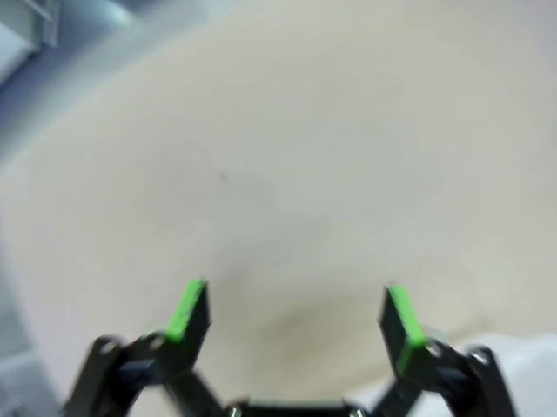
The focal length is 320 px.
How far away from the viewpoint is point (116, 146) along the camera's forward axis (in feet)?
0.976

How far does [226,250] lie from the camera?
0.905 feet

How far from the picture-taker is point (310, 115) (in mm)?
276

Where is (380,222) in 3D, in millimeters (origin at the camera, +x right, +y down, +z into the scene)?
(88, 8, 263)

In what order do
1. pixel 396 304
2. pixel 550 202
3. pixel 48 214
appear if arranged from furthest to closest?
pixel 48 214
pixel 550 202
pixel 396 304

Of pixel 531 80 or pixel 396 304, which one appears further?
pixel 531 80

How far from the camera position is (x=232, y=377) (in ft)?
0.877

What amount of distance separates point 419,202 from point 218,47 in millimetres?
250

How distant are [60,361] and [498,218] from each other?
509mm

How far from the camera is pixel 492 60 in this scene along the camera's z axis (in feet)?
0.850

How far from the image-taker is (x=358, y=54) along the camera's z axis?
27.5 cm

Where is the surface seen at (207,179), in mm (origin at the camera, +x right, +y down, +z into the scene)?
(-65, -31, 283)

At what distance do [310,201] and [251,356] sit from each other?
0.151 metres

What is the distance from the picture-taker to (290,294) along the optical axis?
0.876 feet

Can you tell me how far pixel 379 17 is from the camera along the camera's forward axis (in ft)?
0.905

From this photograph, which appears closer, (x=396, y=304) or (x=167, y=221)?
(x=396, y=304)

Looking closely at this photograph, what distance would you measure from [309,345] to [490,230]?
199 millimetres

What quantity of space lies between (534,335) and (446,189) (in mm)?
193

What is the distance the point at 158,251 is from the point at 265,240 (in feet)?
0.338

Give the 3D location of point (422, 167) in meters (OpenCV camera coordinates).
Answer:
(0.129, -0.041, 0.262)

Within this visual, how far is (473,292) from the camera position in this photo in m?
0.248

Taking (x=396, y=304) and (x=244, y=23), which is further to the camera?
(x=244, y=23)

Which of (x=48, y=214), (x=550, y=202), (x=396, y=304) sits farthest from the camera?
(x=48, y=214)
